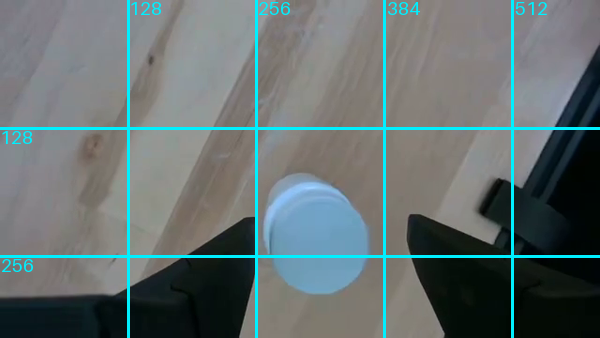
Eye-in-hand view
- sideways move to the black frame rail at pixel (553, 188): 158 millimeters right
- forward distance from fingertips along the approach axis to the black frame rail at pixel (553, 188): 89 millimeters
